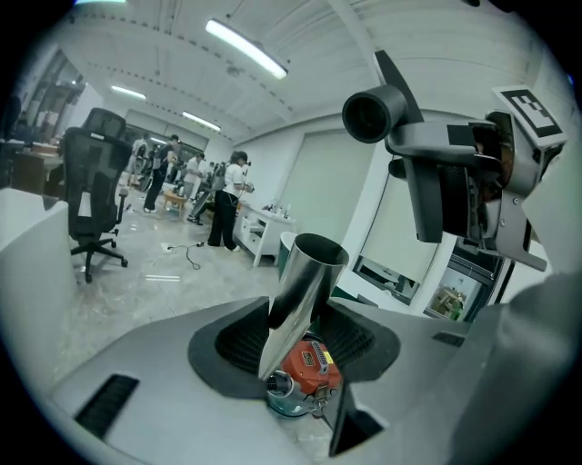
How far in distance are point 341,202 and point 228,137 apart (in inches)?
179.11

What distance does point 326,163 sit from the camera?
2136mm

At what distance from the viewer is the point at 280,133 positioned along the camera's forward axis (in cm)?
290.9

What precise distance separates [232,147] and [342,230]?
475.0 cm

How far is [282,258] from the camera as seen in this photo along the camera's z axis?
1238 mm

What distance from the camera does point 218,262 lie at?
1583 millimetres

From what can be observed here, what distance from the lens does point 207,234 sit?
226.2 cm

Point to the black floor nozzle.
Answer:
(439, 186)

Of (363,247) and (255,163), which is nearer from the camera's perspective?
(363,247)

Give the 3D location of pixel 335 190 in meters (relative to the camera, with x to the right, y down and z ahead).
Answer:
(0.629, -0.599, 1.968)

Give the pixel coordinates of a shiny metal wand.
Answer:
[297, 291]

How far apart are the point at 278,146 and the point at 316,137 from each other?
897 millimetres

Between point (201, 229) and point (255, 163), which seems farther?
point (255, 163)

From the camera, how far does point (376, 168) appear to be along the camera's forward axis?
145.1 cm

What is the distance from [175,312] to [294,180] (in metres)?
2.558

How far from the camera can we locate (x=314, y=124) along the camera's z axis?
225.7 centimetres

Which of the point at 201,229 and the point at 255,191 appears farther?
the point at 255,191

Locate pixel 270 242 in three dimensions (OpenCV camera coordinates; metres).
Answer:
(-0.323, 0.172, 1.949)

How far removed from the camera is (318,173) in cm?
220.8
